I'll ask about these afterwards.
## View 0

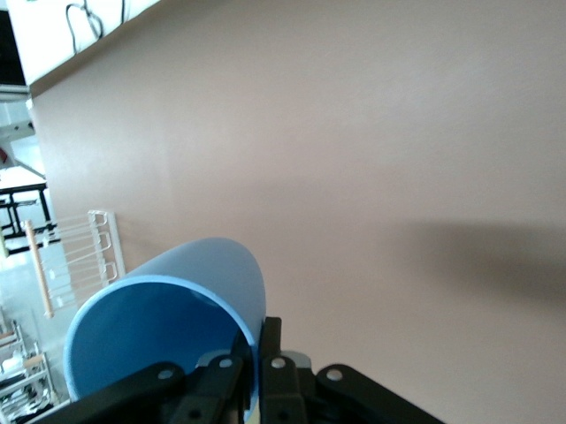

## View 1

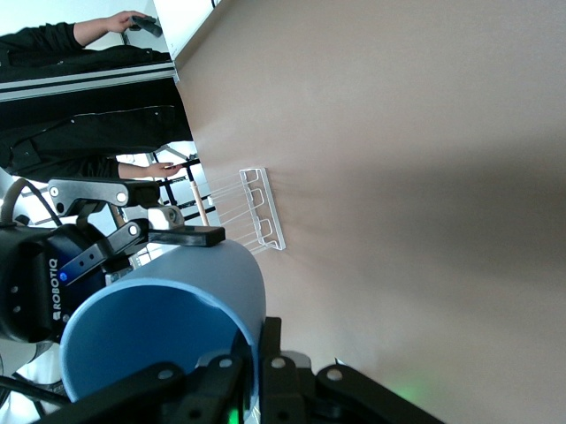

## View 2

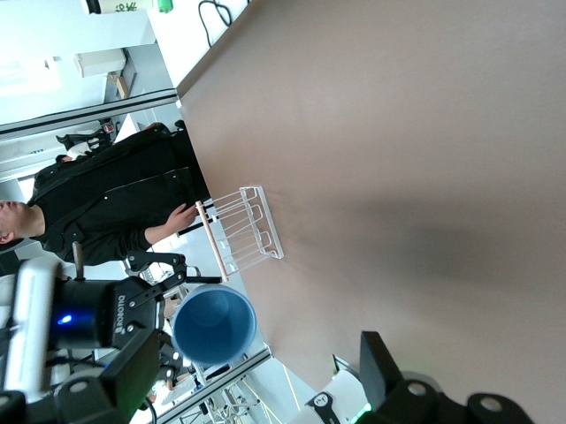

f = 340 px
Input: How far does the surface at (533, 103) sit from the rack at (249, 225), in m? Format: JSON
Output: {"answer_m": 0.881}
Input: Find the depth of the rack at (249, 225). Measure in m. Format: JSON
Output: {"answer_m": 1.140}
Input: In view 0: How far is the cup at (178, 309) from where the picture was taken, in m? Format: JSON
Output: {"answer_m": 0.205}
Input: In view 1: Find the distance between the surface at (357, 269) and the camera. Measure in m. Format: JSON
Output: {"answer_m": 0.698}
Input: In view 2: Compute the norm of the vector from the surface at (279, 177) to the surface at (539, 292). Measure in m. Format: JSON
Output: {"answer_m": 0.600}
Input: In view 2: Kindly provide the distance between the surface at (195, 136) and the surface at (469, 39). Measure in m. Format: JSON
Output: {"answer_m": 1.068}
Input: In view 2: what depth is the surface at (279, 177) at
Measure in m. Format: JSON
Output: {"answer_m": 0.885}
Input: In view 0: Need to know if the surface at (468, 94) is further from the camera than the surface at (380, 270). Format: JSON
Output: {"answer": false}
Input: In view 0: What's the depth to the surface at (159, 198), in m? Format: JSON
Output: {"answer_m": 0.729}
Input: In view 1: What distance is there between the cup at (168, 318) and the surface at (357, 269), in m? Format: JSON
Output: {"answer_m": 0.551}
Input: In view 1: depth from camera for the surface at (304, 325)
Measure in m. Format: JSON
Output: {"answer_m": 1.007}
